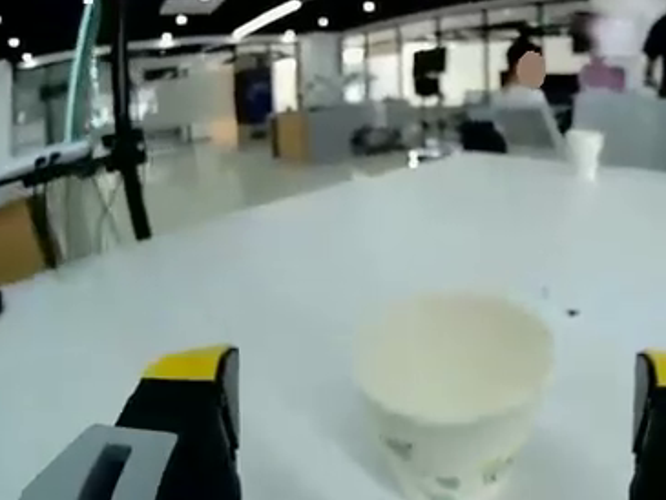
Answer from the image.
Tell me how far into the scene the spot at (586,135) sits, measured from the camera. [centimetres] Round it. ~62 centimetres
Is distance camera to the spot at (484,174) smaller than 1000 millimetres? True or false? True
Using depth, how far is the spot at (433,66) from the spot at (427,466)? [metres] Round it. ~5.17 metres
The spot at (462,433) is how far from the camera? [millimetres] ~107 millimetres
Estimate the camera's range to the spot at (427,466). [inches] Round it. ~5 inches
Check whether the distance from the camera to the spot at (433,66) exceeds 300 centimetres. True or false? True
